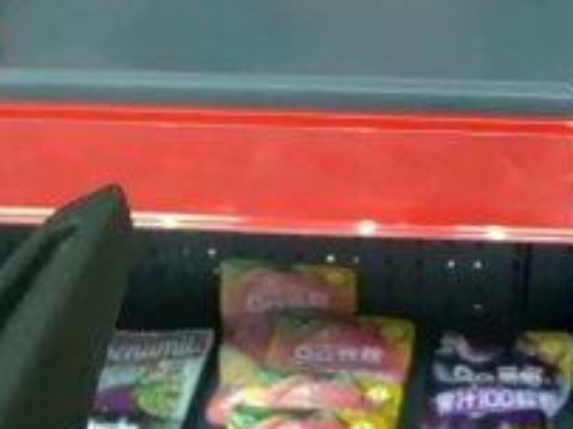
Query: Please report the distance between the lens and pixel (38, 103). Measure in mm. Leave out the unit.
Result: 314
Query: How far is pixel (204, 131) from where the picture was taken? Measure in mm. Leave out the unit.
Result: 301
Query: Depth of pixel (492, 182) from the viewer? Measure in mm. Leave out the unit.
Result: 286
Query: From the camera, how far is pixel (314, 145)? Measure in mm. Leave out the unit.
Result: 295
